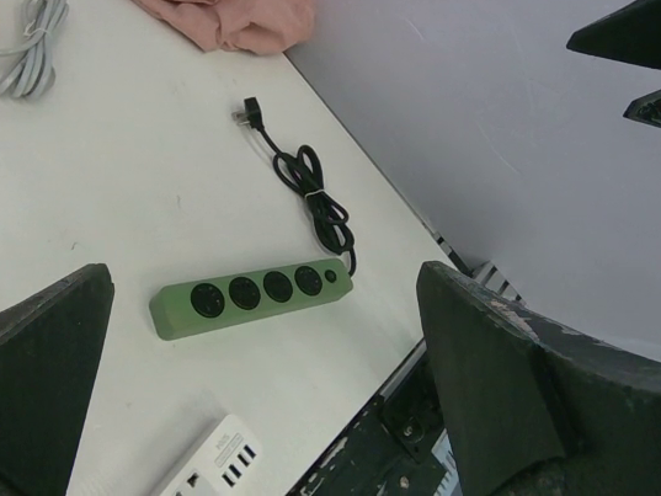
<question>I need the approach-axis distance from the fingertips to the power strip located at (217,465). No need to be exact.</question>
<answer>about 3 cm</answer>
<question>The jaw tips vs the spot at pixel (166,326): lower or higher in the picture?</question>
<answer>higher</answer>
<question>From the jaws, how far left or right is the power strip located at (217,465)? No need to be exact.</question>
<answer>left by 4 cm</answer>
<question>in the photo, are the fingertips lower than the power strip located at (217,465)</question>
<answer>no</answer>
